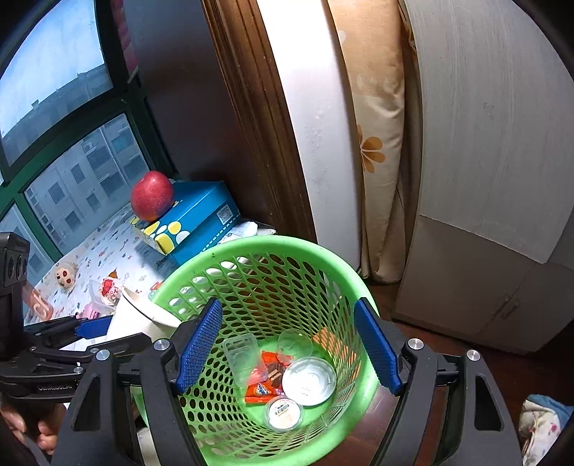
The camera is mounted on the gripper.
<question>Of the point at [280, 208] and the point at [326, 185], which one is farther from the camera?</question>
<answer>the point at [326, 185]</answer>
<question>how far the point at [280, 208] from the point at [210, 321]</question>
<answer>28.8 centimetres</answer>
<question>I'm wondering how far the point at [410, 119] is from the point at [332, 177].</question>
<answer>28.4 centimetres</answer>
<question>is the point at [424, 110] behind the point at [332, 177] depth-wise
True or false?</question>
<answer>false</answer>
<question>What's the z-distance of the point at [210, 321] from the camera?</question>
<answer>9.8 centimetres</answer>
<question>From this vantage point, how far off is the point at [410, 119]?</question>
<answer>45.3 centimetres</answer>
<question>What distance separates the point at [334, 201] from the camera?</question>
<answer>55.4 centimetres</answer>
